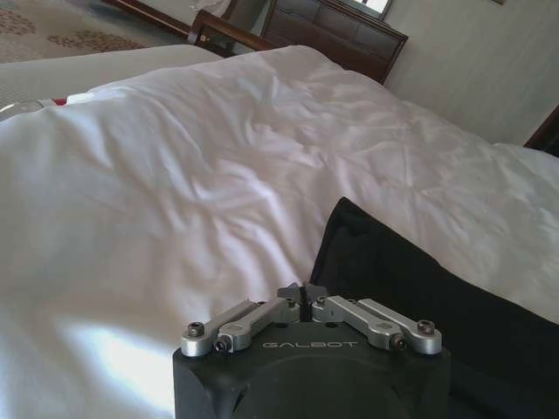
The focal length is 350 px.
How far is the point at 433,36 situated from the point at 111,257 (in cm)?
357.3

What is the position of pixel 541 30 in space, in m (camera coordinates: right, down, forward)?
(2.187, -1.549, 2.879)

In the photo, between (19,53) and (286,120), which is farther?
(19,53)

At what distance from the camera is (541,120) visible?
3175 millimetres

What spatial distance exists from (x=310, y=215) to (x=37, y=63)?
86.1cm

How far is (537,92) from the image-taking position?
3.082m

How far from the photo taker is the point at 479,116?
10.744ft

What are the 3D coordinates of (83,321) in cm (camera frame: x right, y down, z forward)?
(-11.9, 6.5, 20.6)

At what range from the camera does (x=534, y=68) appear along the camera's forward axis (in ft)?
9.867

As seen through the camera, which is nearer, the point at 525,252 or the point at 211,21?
the point at 525,252

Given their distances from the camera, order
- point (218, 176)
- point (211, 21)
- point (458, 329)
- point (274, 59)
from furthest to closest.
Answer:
point (211, 21), point (274, 59), point (218, 176), point (458, 329)

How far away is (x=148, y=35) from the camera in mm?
3007

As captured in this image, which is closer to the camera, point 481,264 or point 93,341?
point 93,341

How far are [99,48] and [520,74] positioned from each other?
3451mm

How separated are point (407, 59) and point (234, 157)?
3285mm

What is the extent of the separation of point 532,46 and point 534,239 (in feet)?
10.460

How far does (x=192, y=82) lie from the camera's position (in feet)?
1.615

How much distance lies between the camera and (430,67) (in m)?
3.179

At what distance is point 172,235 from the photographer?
11.76 inches

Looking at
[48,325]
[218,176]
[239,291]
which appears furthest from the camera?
[218,176]

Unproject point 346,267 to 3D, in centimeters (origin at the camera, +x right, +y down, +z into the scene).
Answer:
(6.4, 5.2, 34.0)

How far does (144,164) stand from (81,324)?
166 millimetres

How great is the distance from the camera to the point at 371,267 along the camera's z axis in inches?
13.92
